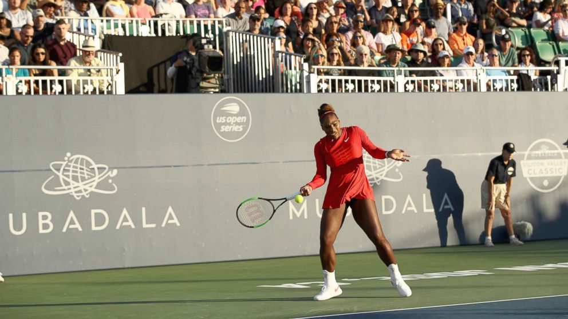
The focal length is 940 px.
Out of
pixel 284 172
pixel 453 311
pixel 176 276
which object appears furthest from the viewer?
pixel 284 172

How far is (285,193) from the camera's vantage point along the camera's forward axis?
16.1 metres

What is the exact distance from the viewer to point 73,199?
584 inches

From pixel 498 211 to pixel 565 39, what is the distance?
6.06 meters

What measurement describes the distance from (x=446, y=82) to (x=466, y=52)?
1087 millimetres

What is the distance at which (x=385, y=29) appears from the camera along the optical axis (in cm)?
2044

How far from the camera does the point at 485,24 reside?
907 inches

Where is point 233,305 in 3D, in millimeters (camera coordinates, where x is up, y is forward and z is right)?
(-1605, 10320, -556)

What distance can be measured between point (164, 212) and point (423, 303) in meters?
6.47

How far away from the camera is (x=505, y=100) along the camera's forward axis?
1775 centimetres

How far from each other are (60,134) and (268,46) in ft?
13.6

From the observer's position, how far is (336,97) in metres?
16.5

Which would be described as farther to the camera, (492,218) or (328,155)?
(492,218)

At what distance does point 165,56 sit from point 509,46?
7.60 metres

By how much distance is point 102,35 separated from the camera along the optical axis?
56.9 ft

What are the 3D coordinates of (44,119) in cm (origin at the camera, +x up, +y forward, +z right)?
(62, 1475, -375)

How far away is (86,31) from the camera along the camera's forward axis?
688 inches

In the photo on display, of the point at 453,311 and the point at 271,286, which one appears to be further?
the point at 271,286

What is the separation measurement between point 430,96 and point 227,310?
8.50 metres

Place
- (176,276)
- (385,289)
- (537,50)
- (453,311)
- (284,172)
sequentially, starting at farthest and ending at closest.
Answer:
(537,50) > (284,172) > (176,276) > (385,289) > (453,311)

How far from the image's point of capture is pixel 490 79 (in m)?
17.9

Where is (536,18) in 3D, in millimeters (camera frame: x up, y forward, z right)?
(3456, 22938, 6151)

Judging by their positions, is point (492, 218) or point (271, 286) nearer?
point (271, 286)
